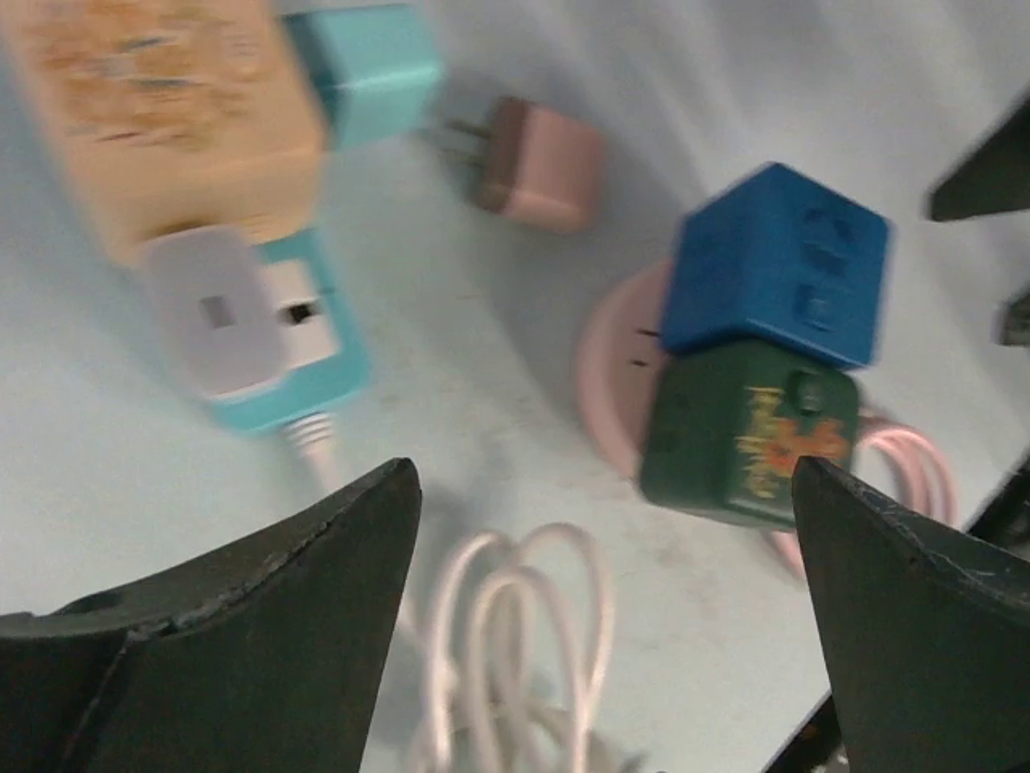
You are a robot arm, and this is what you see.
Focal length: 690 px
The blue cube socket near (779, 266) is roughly 0.07 metres across.
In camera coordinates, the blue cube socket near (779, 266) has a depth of 0.23 metres.
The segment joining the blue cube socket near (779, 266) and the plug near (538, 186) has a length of 0.10 metres.
